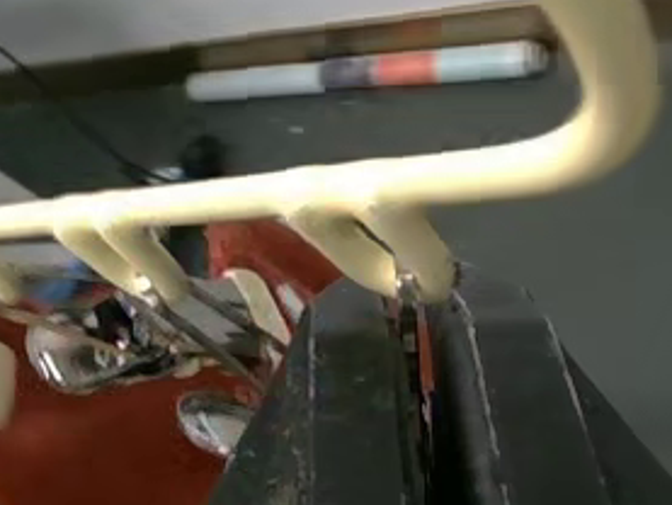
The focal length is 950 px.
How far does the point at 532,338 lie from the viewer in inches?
3.11

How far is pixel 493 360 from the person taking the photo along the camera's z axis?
0.249 feet

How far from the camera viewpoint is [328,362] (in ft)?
0.25

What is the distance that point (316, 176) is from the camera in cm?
8.5

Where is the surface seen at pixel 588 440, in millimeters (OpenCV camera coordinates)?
(18, 14, 69)

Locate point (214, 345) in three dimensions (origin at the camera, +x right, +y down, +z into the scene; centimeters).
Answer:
(-1.5, 1.1, 11.4)

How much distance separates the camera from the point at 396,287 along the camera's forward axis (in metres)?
0.09

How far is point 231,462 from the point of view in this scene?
72 millimetres

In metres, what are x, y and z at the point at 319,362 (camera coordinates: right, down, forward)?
(-0.001, 0.009, 0.076)

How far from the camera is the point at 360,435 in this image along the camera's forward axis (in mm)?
68

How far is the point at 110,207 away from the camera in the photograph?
96 millimetres

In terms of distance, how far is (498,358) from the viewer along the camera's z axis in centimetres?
7.6
